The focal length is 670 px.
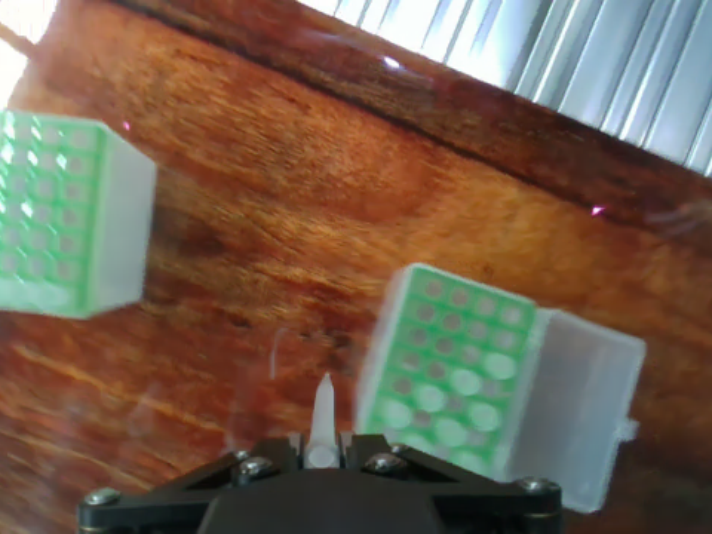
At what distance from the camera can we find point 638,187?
0.59 meters

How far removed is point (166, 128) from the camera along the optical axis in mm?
567

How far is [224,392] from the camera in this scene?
1.873ft

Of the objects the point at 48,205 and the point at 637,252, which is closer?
the point at 48,205

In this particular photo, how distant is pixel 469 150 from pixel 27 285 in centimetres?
36.3

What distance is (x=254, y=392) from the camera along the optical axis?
1.877 feet

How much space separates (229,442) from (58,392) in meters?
0.15

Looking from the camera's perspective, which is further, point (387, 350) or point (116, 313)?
point (116, 313)

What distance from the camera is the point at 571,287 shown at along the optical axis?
58.4 cm

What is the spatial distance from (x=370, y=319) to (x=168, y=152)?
0.23 m

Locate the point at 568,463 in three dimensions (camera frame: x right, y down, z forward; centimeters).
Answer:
(17.8, 16.4, 57.1)

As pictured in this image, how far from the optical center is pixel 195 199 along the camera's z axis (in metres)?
0.57

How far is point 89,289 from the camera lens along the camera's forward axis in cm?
43.6

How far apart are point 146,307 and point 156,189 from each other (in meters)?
0.10

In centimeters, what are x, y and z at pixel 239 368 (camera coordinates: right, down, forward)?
(-10.0, 8.7, 57.1)

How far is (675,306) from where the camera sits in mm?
589

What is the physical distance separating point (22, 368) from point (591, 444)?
0.48m

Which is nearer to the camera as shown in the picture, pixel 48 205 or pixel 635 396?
pixel 48 205

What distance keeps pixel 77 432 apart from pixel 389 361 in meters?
0.29

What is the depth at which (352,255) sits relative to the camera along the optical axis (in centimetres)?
57.5

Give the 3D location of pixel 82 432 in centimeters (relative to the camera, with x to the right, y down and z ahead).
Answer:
(-23.3, 14.1, 56.5)
